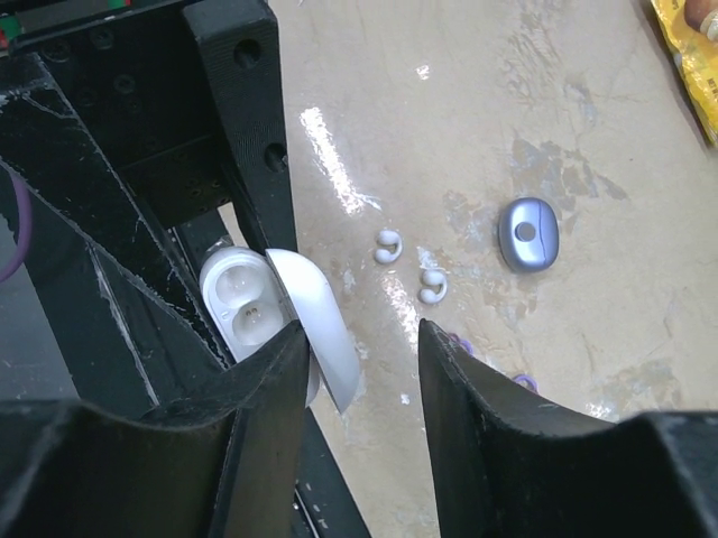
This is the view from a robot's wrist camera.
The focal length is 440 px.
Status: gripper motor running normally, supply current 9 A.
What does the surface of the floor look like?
It is pale and glossy, with darker blotchy patches and bright reflections.
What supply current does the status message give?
The supply current is 9 A.
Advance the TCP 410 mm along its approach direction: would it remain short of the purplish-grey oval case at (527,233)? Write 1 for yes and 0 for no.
0
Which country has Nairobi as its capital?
Kenya
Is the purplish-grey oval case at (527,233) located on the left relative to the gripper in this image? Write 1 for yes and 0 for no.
0
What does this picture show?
A black gripper is by an open white case above a shiny, pale floor, with two small white curved pieces, a bluish-grey rounded case and part of a yellow packet nearby.
